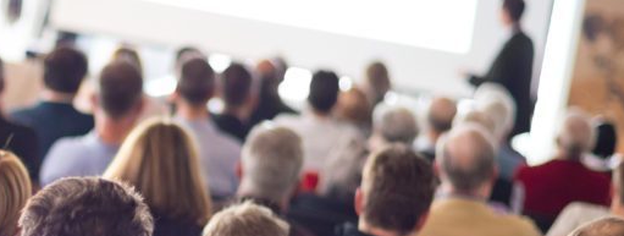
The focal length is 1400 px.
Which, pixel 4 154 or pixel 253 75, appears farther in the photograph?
pixel 253 75

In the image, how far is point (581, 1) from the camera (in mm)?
11616

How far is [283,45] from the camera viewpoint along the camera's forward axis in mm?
10227

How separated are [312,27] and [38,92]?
265 centimetres

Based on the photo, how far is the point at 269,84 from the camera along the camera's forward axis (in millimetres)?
8308

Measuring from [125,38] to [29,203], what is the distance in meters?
7.89

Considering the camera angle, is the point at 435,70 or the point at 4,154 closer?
the point at 4,154

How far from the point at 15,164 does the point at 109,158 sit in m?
2.09

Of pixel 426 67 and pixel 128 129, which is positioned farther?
pixel 426 67

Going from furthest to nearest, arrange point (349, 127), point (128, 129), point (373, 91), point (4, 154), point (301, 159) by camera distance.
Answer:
point (373, 91), point (349, 127), point (128, 129), point (301, 159), point (4, 154)

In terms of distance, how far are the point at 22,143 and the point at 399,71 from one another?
17.9ft

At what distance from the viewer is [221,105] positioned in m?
7.32

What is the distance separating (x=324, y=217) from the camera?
196 inches

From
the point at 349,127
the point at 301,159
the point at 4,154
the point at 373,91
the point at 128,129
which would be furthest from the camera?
the point at 373,91

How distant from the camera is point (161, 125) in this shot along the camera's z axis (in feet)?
13.3

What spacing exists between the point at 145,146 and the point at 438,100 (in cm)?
351

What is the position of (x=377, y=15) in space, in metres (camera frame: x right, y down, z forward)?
(0.47, -0.74, 10.30)

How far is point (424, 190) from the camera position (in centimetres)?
380

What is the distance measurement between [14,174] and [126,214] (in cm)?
95

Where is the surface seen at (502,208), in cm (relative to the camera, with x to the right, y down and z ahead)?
(79, 38, 589)

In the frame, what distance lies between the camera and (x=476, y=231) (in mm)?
4445

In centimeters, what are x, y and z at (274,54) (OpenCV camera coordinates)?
(-28, -46, 1020)

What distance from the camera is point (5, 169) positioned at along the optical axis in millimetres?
3031
